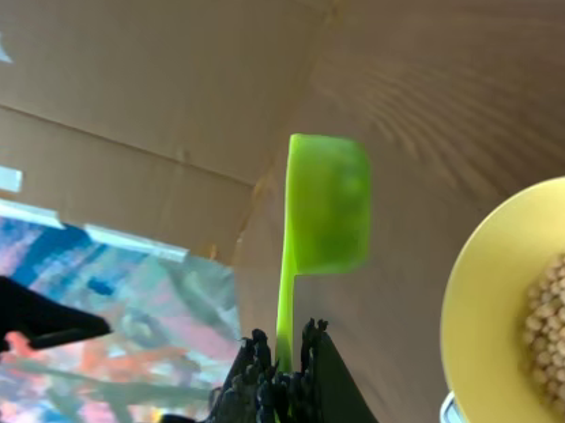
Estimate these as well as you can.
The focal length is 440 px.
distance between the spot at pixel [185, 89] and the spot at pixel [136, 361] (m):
0.707
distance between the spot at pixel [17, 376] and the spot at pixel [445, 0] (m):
1.226
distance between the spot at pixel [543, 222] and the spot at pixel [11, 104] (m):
0.916
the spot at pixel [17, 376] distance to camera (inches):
42.9
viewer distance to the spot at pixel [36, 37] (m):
0.786
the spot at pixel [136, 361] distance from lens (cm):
113.1
